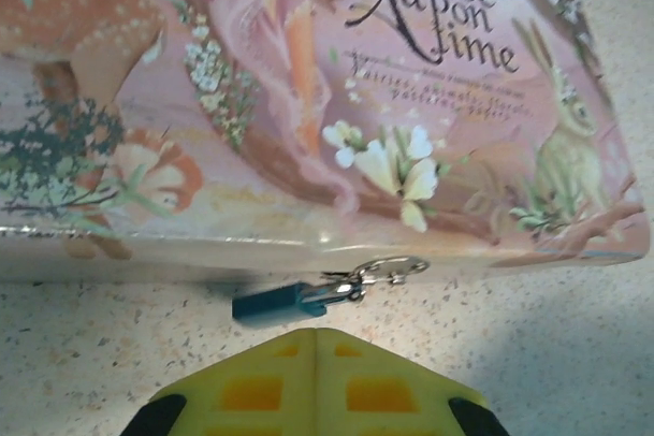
Am I, at my fingertips, closer than 10 centimeters to the pink tin at (289,102)? Yes or no? Yes.
For the padlock at (278,302), what's the left/right correction for the gripper, in cm? Left 1.2 centimeters.
What is the depth value of the silvery shackle at (339,290), in cm? 13.4 centimeters.
The silvery shackle at (339,290), left or right of the fingertips, and how much, in cm? Right 0.7 centimeters.
Quick one: depth of the padlock at (278,302), in cm? 13.2 centimeters.
